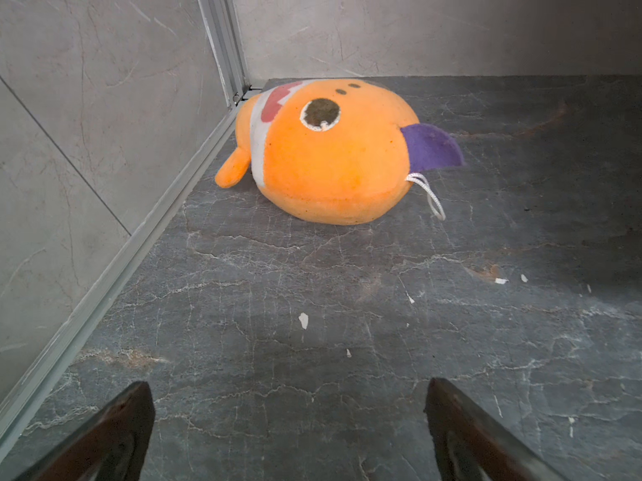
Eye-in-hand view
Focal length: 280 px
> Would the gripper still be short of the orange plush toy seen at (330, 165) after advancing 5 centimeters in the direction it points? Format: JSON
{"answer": true}
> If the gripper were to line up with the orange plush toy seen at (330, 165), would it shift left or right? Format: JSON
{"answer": "right"}
